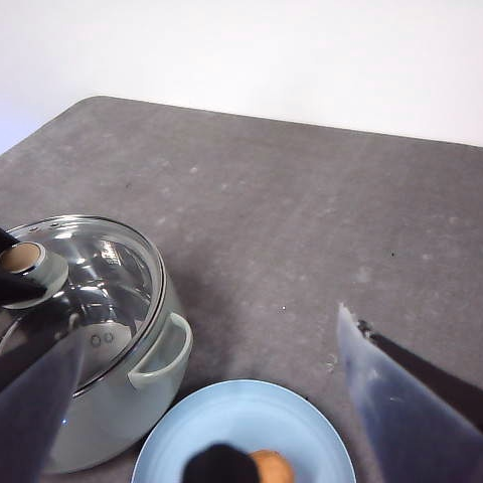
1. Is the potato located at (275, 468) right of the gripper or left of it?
Right.
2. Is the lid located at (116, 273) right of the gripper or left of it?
Left.
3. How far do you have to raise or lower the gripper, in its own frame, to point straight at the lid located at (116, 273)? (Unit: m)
Down: 0.163 meters.
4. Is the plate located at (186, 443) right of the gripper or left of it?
Left.
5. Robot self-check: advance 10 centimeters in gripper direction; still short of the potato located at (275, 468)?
Yep.
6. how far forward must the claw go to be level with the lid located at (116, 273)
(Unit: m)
0.380 meters.
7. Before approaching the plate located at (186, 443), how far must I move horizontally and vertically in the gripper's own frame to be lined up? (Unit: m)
Left: 0.026 meters; down: 0.279 meters.
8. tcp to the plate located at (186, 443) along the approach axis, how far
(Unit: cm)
23.3 centimeters.
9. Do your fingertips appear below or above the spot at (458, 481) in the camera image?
Above.
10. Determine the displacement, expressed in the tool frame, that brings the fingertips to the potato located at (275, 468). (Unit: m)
Right: 0.051 meters; down: 0.239 meters; forward: 0.166 meters.
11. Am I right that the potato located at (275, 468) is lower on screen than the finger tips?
Yep.
